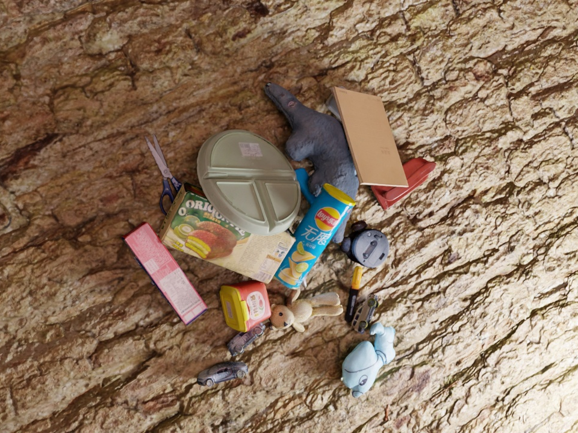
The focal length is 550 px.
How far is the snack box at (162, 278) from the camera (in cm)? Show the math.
Edges: (134, 230), (197, 317)
Physical span across the line of sight ≈ 20.6 cm
Apparent span = √((197 − 134)² + (317 − 230)²) = 107 px
Distance = focal length × physical span ÷ apparent span = 550 × 20.6 ÷ 107 = 105.9 cm
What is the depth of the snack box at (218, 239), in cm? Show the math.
Edges: (168, 209), (280, 264)
Physical span across the line of sight ≈ 23.9 cm
Apparent span = √((280 − 168)² + (264 − 209)²) = 125 px
Distance = focal length × physical span ÷ apparent span = 550 × 23.9 ÷ 125 = 105.2 cm
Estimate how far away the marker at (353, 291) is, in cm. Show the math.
Edges: (359, 265), (347, 323)
Physical span across the line of sight ≈ 12.7 cm
Apparent span = √((359 − 347)² + (323 − 265)²) = 59 px
Distance = focal length × physical span ÷ apparent span = 550 × 12.7 ÷ 59 = 118.4 cm
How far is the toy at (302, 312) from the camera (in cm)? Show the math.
Edges: (271, 324), (337, 293)
Physical span across the line of sight ≈ 15.0 cm
Apparent span = √((337 − 271)² + (324 − 293)²) = 73 px
Distance = focal length × physical span ÷ apparent span = 550 × 15.0 ÷ 73 = 113.0 cm
